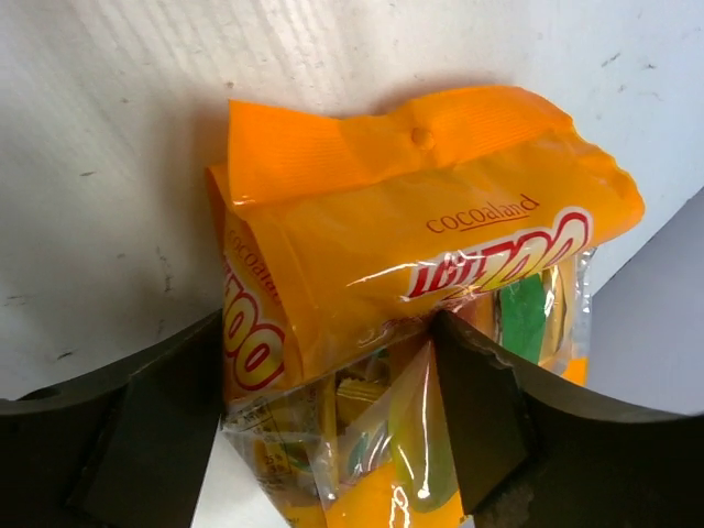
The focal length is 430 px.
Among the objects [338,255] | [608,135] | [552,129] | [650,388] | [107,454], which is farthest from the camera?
[650,388]

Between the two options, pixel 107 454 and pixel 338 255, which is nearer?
pixel 107 454

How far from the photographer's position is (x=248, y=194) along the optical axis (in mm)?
108

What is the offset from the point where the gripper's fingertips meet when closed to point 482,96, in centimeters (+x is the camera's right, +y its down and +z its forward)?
(5.2, -7.7, 0.0)

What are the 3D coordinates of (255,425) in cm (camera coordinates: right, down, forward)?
(-2.9, 4.6, 12.7)

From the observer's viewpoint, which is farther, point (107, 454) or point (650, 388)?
point (650, 388)

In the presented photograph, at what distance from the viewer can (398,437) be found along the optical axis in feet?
0.458

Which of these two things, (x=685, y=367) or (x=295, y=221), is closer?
(x=295, y=221)

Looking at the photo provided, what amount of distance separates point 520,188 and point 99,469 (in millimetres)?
126

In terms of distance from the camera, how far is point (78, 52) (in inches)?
3.75

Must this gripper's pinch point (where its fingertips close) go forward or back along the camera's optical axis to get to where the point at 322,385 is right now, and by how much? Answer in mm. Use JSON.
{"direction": "back", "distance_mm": 27}

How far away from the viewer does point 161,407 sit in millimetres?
90

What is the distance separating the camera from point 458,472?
0.377 ft

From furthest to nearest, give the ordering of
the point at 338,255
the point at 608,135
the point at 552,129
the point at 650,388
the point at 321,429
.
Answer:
the point at 650,388 → the point at 608,135 → the point at 552,129 → the point at 321,429 → the point at 338,255

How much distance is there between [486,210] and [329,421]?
0.077 meters

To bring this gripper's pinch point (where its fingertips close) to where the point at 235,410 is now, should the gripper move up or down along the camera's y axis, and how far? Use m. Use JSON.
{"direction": "down", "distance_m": 0.022}

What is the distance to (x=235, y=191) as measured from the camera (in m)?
0.107

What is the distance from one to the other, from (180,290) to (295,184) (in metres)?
0.053

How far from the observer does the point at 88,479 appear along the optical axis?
66mm

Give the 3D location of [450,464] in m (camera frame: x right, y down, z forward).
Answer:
(0.035, 0.069, 0.152)

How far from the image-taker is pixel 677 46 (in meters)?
0.243

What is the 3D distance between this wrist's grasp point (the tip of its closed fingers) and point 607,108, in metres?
0.197

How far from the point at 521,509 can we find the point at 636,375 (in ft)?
1.093

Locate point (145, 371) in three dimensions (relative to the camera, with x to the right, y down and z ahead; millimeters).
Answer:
(-42, 21, 88)

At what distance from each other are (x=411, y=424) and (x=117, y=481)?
3.59 inches

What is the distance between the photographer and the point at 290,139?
0.387ft

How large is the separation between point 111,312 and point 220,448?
0.272 feet
